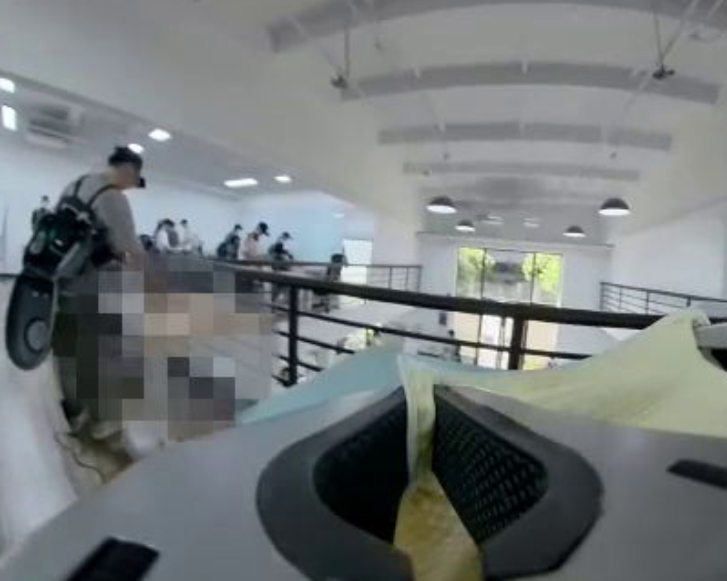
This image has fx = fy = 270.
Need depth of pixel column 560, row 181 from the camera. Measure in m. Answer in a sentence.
The distance from the camera to pixel column 560, row 181 is 4.853 meters.
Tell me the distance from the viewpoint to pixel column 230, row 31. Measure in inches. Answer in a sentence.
Along the camera's viewing axis, pixel column 230, row 31 is 83.8 inches out.
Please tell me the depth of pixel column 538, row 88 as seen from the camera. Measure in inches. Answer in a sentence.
The distance from the camera to pixel column 538, row 88 is 106.5 inches.
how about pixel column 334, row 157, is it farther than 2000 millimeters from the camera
yes
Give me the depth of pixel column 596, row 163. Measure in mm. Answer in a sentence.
Pixel column 596, row 163 lies at roughly 3816 millimeters from the camera.
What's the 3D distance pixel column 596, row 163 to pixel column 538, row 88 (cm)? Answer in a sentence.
Pixel column 538, row 88 lies at a distance from pixel column 596, row 163 of about 245.6 centimeters.
